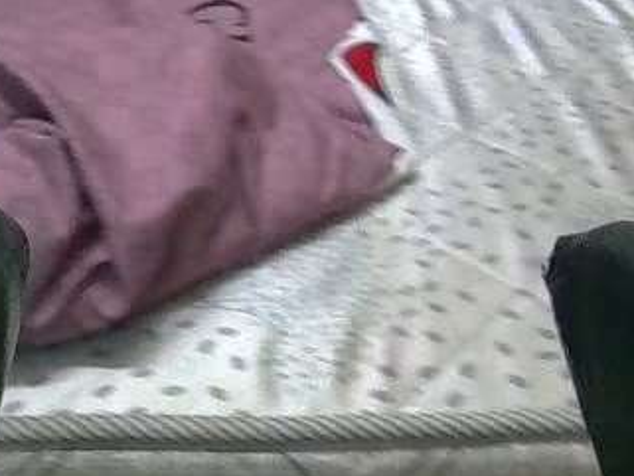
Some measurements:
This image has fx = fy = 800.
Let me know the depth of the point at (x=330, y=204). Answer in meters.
0.404 meters
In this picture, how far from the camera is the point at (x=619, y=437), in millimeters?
93 millimeters
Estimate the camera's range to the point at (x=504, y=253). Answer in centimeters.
40.5 centimeters
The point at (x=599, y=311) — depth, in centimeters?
9.7 centimeters
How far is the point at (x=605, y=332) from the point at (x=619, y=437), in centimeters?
1.1 centimeters
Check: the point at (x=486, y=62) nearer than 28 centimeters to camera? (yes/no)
No
